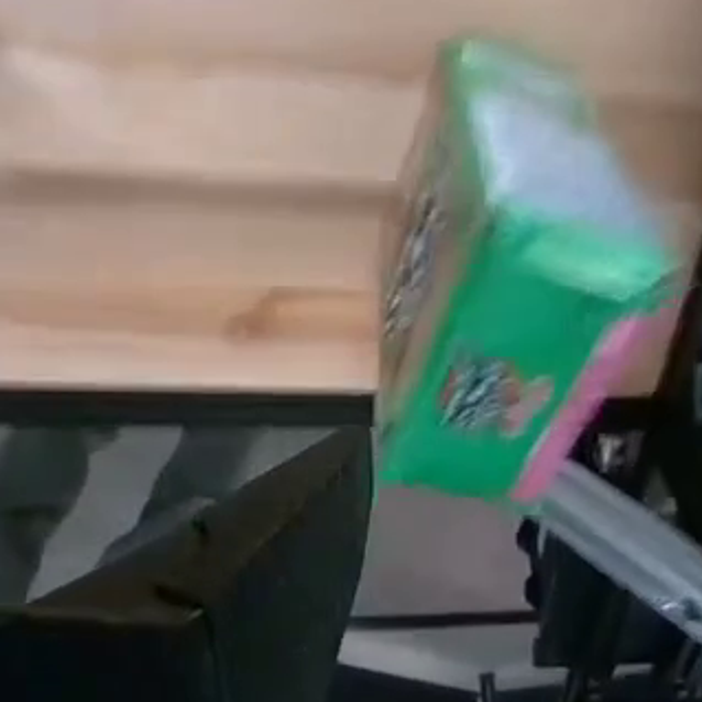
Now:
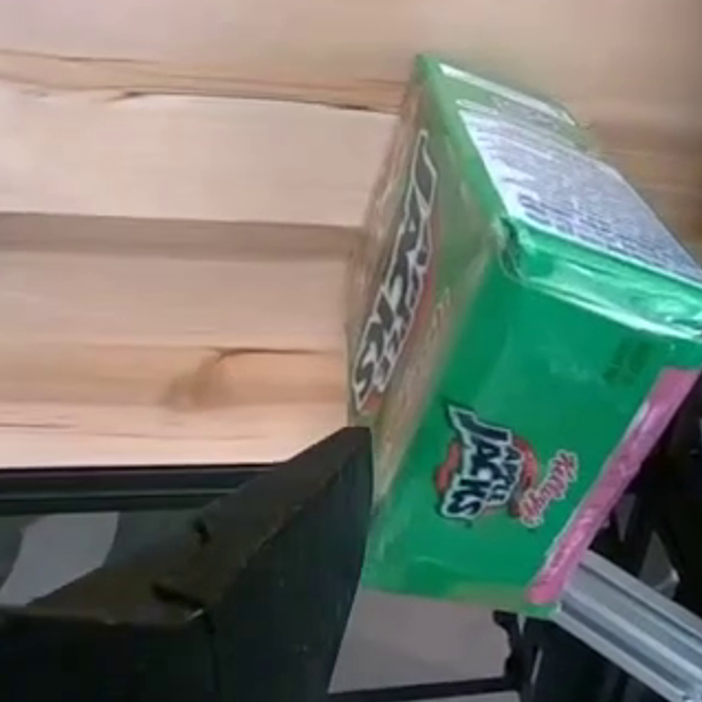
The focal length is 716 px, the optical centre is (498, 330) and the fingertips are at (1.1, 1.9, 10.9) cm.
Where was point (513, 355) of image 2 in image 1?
[499, 303]
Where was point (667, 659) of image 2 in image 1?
[652, 567]
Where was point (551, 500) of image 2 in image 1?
[531, 414]
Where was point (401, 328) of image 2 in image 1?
[421, 276]
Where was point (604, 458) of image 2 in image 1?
[571, 381]
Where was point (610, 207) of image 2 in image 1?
[590, 182]
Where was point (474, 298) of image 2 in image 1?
[469, 258]
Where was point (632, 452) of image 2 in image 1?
[599, 377]
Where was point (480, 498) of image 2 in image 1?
[475, 411]
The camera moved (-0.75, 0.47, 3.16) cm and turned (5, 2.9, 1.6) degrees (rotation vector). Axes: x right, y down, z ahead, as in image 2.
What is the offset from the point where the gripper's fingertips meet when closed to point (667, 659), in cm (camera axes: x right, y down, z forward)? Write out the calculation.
Same point in image 1: (652, 567)
Lens distortion: small
Corrected for the turn = (652, 567) rotated by (-5, -2.9, -1.6) degrees = (626, 632)
Parallax in x = 626 − 667 = -41 px
Pixels from centre = 626 − 498 = 128 px
Depth = (focal length × move right − pixels from centre × move ahead) / parallax = (716 × (-0.75) − 128 × 3.16) / (-41) = (-537 − 404.48) / (-41) = -941.48 / (-41) = 23.0 cm
Right of the camera = (x − centre x) × depth / focal length = (667 − 498) × 23.0 / 716 = 5.4 cm
Down from the camera = (y − centre y) × depth / focal length = (659 − 330) × 23.0 / 716 = 10.6 cm
From the fingertips = (right, down, depth) − fingertips = (5.4, 10.6, 23.0) − (1.1, 1.9, 10.9) = (4.3, 8.7, 12.1) cm
Between the fingers? no
